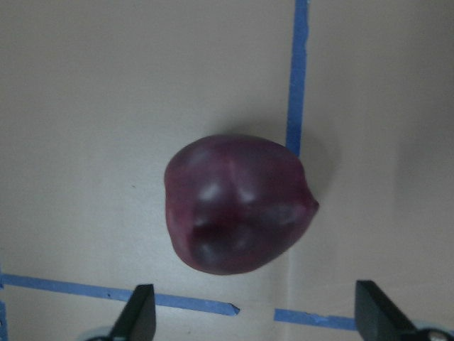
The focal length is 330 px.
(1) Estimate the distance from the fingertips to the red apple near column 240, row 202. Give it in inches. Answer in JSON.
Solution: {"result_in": 1.7}
